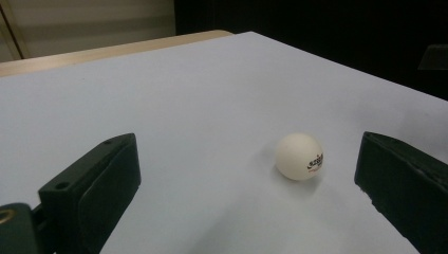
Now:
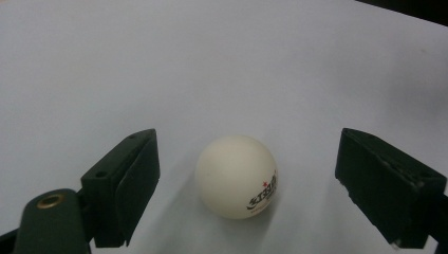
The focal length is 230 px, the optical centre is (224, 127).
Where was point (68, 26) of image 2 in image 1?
[178, 70]
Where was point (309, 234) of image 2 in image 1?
[339, 201]
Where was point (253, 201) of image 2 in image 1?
[310, 163]
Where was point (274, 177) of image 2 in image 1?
[321, 155]
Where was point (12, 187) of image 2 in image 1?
[164, 148]
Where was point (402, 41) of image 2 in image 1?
[410, 106]
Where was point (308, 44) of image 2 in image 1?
[338, 100]
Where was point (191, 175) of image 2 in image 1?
[265, 159]
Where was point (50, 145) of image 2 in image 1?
[180, 131]
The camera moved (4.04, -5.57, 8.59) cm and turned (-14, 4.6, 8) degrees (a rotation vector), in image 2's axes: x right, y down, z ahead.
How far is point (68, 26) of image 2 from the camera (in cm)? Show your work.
Match in image 1: (178, 70)
Lens distortion: small
Without the rotation = (178, 70) rotated by (14, -4.6, -8) degrees = (140, 13)
Parallax in x = 140 - 68 = 72 px
Pixels from centre = 140 - 224 = -84 px
Depth = (focal length · move right - pixels from centre · move ahead) / parallax = (230 · 4.04 - (-84) · 8.59) / 72 = (929.2 - (-721.56)) / 72 = 1650.76 / 72 = 22.9 cm
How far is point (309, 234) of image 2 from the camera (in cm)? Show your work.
Match in image 1: (339, 201)
Lens distortion: small
Without the rotation = (339, 201) rotated by (14, -4.6, -8) degrees = (318, 127)
Parallax in y = 127 - 234 = -107 px
Pixels from centre = 127 - 127 = 0 px
Depth = (focal length · move down - pixels from centre · move ahead) / parallax = (230 · (-5.57) - 0 · 8.59) / (-107) = (-1281.1 - 0) / (-107) = -1281.1 / (-107) = 12.0 cm
